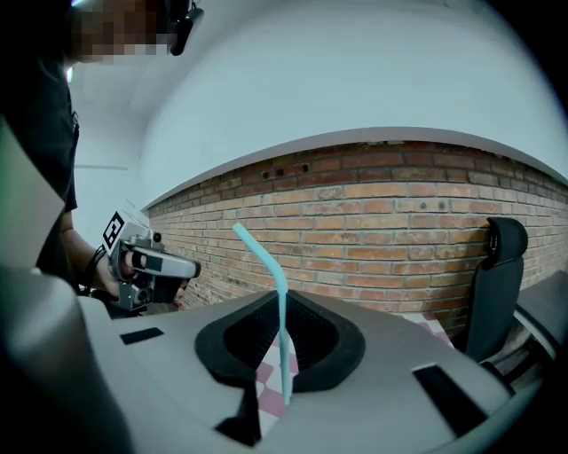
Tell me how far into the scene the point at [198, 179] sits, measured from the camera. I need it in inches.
27.8 in
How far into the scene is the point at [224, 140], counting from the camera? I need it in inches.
20.7 in
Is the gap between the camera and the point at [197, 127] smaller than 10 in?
No
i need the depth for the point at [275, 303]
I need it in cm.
9.8 cm
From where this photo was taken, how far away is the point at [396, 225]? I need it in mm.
404 mm
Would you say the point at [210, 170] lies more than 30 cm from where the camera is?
Yes
